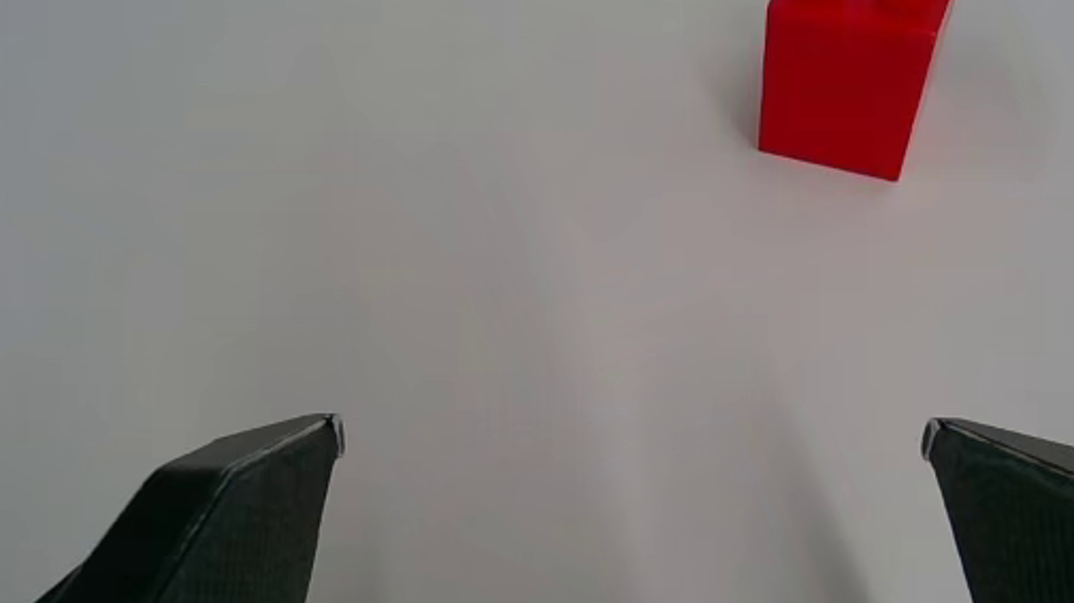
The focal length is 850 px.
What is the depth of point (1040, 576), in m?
0.077
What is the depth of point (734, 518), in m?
0.140
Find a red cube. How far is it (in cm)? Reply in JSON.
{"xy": [861, 39], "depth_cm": 15.7}
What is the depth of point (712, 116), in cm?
19.7
